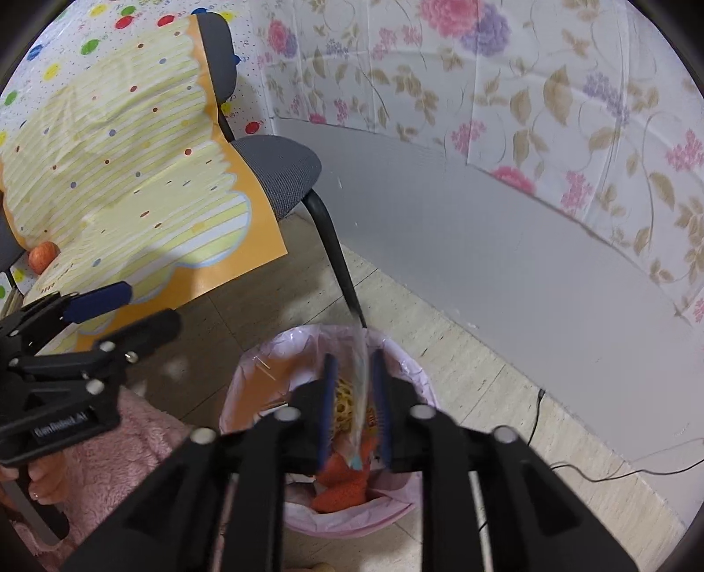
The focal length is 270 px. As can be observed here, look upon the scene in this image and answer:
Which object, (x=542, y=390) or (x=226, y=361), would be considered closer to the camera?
(x=542, y=390)

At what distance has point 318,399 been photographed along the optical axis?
87mm

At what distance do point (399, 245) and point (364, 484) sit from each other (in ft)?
1.753

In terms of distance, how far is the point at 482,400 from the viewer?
0.533 meters

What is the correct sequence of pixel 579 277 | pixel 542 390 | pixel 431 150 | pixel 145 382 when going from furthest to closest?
1. pixel 145 382
2. pixel 542 390
3. pixel 431 150
4. pixel 579 277

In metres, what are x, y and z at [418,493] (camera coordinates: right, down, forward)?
(0.071, 0.208, 0.225)

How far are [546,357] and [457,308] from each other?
9.82 inches

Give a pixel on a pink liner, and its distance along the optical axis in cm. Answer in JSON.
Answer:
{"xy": [260, 357], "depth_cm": 34.2}

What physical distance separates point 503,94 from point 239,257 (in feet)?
1.296

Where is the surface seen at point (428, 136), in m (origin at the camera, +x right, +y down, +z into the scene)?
(0.134, -0.280, 0.400)

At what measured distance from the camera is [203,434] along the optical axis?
2.46 inches

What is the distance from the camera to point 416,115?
38.5 cm

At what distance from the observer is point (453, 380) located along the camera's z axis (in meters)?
0.573

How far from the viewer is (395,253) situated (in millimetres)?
689

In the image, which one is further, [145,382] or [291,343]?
[145,382]

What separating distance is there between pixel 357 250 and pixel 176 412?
71.1 centimetres

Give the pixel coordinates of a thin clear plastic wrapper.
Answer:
[360,387]

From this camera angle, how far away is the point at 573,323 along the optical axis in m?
0.367

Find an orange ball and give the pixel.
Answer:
[44,256]

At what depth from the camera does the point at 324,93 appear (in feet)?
1.636

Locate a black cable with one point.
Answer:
(598, 480)
